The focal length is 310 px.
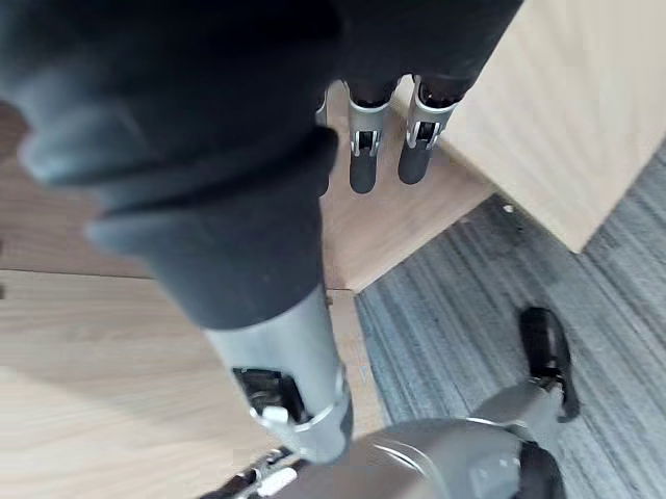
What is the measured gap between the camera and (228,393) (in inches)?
20.28

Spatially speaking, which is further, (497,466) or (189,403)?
(189,403)

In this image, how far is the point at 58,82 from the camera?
0.128ft

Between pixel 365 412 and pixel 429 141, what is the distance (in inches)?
26.63

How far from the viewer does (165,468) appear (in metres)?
0.419

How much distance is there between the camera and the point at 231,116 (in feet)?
0.138

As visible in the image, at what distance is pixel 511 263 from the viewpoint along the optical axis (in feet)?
2.019

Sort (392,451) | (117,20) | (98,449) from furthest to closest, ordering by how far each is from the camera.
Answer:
(98,449) → (392,451) → (117,20)

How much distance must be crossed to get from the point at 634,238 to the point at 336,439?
2.081 ft

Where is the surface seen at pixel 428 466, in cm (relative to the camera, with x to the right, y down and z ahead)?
(6.9, 13.6, 20.8)

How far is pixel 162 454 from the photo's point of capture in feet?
1.387

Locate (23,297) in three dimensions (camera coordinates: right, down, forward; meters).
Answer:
(-0.373, 0.046, 0.390)

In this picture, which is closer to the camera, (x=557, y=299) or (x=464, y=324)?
(x=557, y=299)

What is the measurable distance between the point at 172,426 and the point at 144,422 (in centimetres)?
3.8

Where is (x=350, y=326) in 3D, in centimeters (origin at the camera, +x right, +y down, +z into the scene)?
(6.6, 16.1, 77.3)

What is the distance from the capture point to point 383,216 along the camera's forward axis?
76.1 centimetres

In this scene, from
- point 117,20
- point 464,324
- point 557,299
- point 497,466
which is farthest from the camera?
point 464,324

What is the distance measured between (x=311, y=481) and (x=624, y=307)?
1.856ft

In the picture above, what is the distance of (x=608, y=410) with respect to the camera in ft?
1.634

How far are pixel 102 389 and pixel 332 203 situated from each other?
654 millimetres

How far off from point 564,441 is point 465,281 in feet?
1.047

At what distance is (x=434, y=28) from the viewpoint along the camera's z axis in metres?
0.061
